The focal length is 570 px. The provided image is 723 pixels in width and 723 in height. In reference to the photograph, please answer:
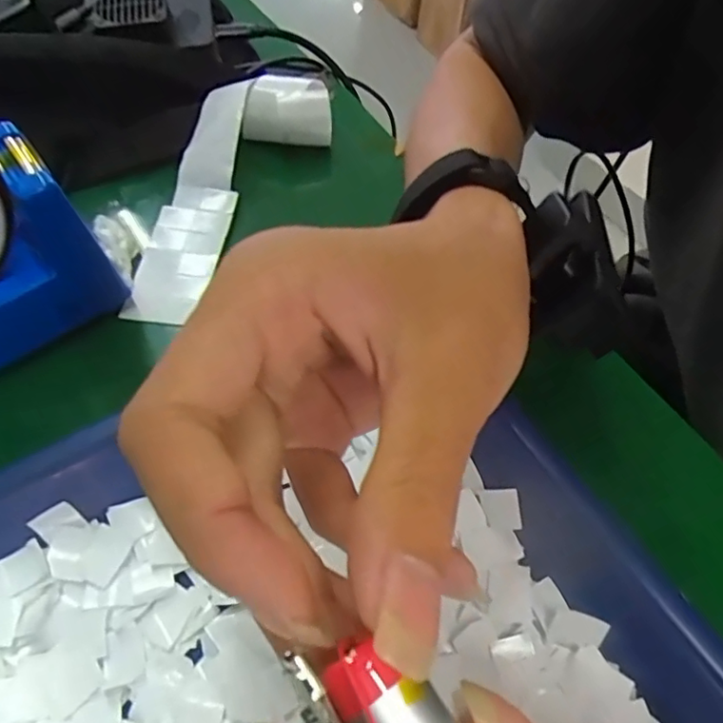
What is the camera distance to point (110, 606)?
206 mm

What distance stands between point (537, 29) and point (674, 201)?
0.342 ft

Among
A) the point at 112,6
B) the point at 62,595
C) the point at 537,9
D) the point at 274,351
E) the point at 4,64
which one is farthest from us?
the point at 112,6

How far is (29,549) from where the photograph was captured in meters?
0.213

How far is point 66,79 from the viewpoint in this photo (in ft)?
1.058

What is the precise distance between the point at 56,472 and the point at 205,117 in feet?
0.725

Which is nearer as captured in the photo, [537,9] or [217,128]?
[537,9]

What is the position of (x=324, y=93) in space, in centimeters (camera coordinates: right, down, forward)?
(-2.2, -15.8, 33.8)

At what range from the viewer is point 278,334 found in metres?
0.119

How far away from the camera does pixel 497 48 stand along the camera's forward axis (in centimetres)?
29.7

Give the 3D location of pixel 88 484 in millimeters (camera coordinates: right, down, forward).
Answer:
(-105, 48, 221)

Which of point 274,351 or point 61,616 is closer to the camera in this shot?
point 274,351

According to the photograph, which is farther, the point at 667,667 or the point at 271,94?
the point at 271,94

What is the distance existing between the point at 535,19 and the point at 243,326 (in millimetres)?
244

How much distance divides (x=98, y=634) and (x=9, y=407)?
13.4 centimetres

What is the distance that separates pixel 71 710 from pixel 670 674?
0.661 ft

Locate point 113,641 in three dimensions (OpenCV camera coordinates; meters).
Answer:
(-0.087, 0.098, 0.201)

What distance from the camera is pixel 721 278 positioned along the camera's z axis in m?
0.231

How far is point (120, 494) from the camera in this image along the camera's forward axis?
0.227 meters

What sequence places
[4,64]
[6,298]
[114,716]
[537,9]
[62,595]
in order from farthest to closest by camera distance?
[4,64], [537,9], [6,298], [62,595], [114,716]

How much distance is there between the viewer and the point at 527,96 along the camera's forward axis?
0.292 metres

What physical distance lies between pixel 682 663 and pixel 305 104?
0.324 meters

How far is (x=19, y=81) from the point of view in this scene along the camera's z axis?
0.312 metres
